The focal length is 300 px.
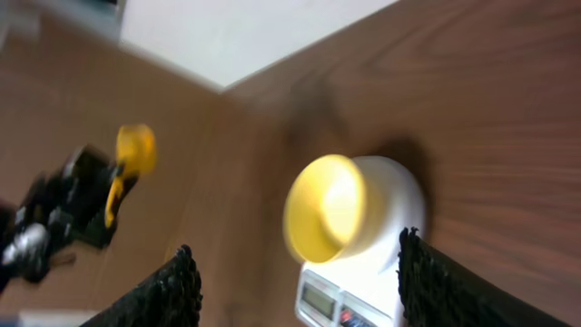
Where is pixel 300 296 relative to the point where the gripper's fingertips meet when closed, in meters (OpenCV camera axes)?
(0.018, 0.147, 0.301)

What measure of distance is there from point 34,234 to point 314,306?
0.333 metres

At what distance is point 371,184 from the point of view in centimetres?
31.1

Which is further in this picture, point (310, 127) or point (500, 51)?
point (310, 127)

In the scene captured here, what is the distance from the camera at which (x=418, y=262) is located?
79mm

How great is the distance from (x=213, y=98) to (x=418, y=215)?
2.955 ft

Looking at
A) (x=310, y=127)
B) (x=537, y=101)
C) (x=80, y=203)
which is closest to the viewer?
(x=537, y=101)

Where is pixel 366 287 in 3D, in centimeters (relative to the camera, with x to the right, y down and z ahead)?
(8.4, 13.5, 31.5)

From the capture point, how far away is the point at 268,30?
62.7cm

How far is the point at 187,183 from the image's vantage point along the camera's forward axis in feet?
3.301

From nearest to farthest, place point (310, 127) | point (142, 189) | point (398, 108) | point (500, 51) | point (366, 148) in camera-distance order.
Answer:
point (500, 51) → point (398, 108) → point (366, 148) → point (310, 127) → point (142, 189)

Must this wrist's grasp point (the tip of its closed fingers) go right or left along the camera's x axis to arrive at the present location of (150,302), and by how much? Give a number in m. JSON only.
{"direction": "left", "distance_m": 0.030}

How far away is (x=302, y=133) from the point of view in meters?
0.549

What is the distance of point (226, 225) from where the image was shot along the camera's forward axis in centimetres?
69.1

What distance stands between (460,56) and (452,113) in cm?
7.1

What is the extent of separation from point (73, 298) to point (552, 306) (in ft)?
3.570

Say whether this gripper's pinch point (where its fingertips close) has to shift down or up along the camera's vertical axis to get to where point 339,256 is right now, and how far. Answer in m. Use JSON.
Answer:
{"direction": "down", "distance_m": 0.054}

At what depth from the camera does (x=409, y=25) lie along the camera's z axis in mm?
412

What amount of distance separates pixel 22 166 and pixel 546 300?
1.069m

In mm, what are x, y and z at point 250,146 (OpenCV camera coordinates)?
(-92, -37, 721)

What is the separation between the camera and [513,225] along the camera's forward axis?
0.244 metres

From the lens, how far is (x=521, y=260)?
0.233 m

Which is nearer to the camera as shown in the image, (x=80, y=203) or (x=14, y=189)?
(x=80, y=203)

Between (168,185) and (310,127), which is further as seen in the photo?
(168,185)

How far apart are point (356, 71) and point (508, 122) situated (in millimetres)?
253

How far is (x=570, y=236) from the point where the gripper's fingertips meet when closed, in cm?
24.1

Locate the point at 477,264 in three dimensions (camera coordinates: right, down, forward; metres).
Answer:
(0.167, 0.090, 0.256)
